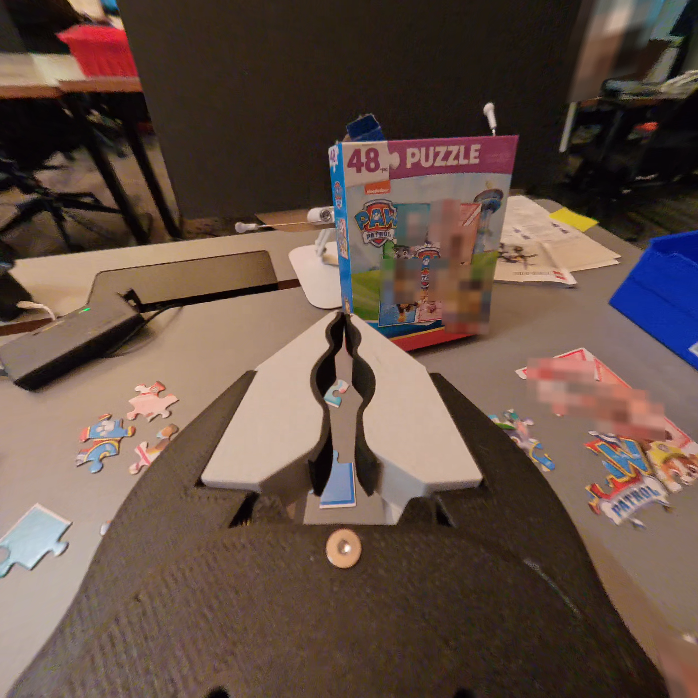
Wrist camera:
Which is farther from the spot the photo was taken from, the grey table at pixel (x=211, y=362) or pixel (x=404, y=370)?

The grey table at pixel (x=211, y=362)

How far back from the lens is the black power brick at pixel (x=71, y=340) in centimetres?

32.4 cm

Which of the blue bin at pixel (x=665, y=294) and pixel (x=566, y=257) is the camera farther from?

Pixel (x=566, y=257)

